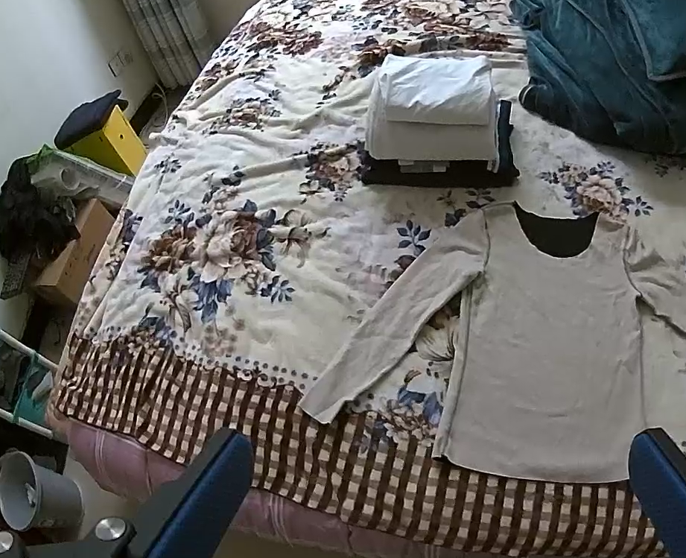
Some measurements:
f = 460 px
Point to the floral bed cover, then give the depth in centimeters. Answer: x=257, y=208, 91.3 centimetres
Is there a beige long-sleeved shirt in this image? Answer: yes
